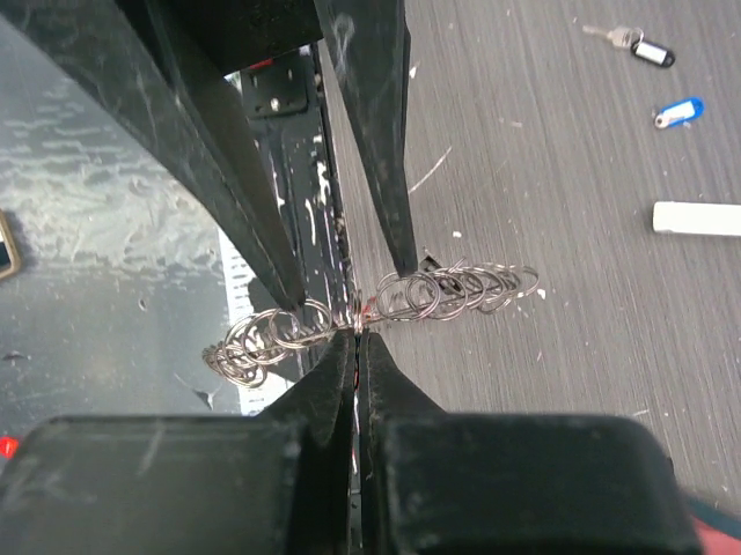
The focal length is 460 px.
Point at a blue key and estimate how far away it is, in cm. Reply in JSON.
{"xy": [680, 112], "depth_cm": 47.8}
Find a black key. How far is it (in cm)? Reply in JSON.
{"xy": [648, 52], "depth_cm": 48.7}
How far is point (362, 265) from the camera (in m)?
0.483
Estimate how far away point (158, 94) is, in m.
0.089
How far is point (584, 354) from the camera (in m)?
0.462
